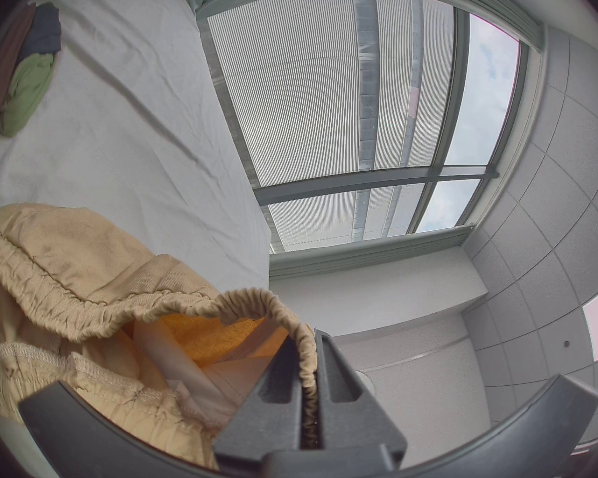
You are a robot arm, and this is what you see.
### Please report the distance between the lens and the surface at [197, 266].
0.543m.

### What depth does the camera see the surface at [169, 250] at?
0.429m.

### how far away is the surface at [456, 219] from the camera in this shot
1.973m.

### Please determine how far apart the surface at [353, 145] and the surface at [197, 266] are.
1.291m.

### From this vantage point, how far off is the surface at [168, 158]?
0.445m.

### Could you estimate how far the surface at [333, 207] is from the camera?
1.587m.

